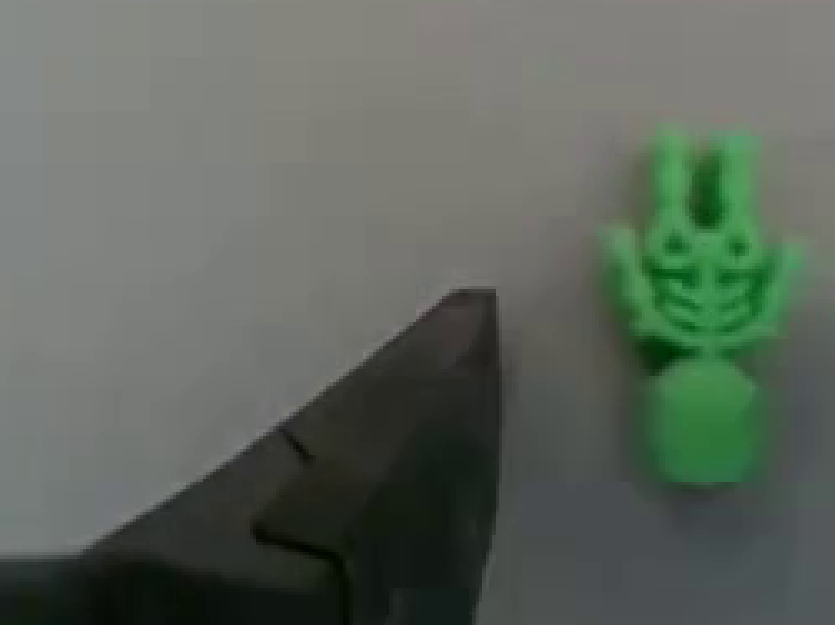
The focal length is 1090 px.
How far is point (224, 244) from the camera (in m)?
0.112
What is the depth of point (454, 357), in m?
0.088
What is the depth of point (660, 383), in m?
0.110
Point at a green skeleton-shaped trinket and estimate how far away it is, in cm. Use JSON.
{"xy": [696, 327], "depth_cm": 11.0}
